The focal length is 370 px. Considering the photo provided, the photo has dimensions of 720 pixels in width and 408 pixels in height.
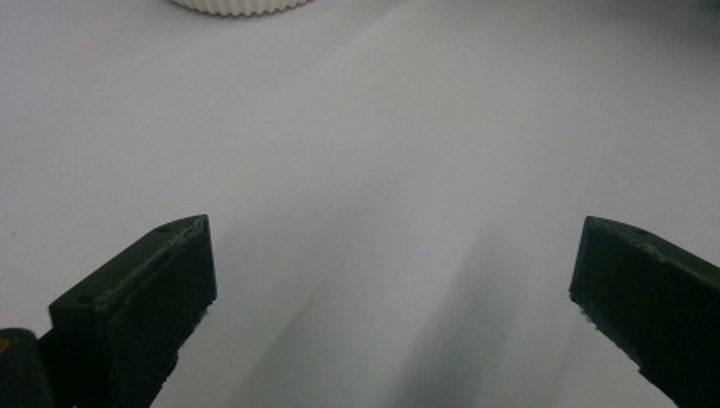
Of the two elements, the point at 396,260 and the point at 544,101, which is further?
the point at 544,101

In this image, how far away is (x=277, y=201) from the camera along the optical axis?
6.09 inches

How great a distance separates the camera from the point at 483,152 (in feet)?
0.58

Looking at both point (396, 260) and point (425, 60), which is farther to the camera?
point (425, 60)

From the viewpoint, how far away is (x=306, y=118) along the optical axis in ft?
0.60

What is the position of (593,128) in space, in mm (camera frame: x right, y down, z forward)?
(120, -39, 188)

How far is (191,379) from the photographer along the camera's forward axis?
11.6 centimetres

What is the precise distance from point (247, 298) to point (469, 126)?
13.1 centimetres

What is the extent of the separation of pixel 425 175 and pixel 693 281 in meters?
0.11

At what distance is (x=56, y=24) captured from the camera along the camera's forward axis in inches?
8.51

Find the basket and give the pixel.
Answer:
[236, 5]

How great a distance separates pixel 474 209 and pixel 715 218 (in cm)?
10.6

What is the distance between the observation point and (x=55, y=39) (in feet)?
0.69

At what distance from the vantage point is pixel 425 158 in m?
0.17

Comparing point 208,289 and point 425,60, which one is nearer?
point 208,289

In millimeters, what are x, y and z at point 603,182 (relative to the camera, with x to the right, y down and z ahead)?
(112, -10, 168)

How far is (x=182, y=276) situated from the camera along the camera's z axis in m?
0.07

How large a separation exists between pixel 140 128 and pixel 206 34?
79mm
